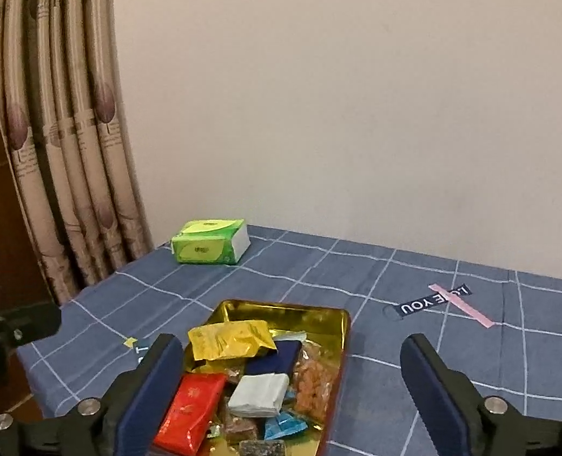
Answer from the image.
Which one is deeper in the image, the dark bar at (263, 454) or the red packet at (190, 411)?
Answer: The red packet
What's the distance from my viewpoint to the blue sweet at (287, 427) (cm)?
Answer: 27.6 cm
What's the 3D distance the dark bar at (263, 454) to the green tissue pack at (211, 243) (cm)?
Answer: 45.1 cm
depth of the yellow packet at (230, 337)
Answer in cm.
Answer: 34.6 cm
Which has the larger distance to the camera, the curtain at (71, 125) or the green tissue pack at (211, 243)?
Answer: The curtain
